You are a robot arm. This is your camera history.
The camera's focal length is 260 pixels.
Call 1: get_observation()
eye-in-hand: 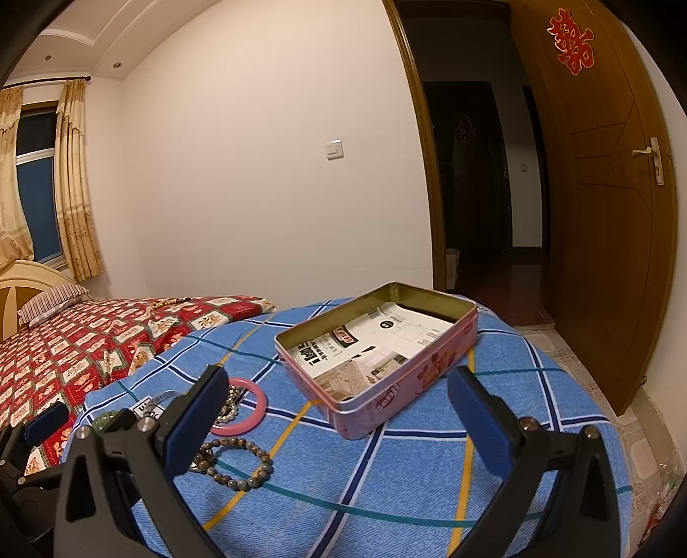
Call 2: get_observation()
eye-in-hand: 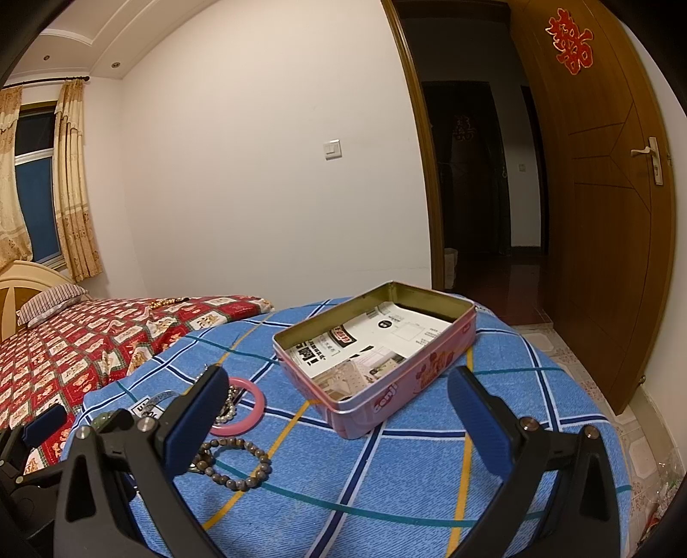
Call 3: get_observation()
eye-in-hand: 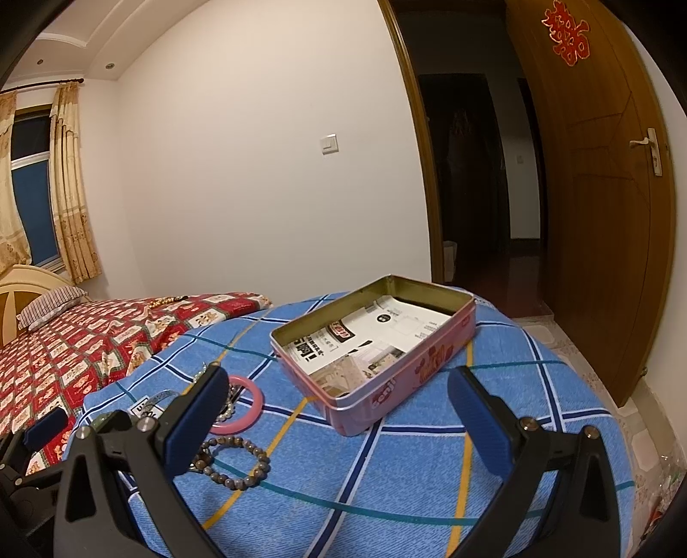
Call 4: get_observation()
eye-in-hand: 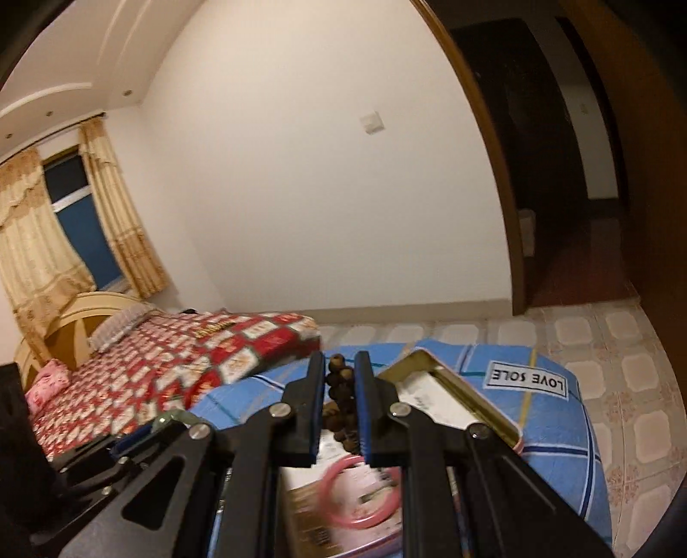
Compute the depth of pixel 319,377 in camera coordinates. 0.11 m
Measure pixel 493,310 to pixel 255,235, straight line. 1.54 m
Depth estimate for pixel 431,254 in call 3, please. 1.31 m
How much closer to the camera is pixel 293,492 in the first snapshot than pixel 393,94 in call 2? 0.87 m
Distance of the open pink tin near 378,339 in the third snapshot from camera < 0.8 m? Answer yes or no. yes
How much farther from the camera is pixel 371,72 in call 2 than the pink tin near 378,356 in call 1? 0.69 m
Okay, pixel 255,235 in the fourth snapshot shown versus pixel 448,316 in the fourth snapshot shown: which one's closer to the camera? pixel 448,316 in the fourth snapshot shown
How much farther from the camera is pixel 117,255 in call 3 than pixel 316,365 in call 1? 1.41 m
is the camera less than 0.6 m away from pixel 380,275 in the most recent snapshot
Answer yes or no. no
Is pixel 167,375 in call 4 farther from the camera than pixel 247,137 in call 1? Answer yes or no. no
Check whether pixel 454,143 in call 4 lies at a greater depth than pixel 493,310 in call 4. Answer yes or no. no
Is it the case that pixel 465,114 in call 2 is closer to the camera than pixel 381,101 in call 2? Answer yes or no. no
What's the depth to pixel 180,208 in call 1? 1.59 m
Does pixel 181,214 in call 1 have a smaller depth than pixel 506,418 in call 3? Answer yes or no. no
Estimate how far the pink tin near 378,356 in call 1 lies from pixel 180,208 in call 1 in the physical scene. 1.87 m
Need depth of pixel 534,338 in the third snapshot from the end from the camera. 1.16 m
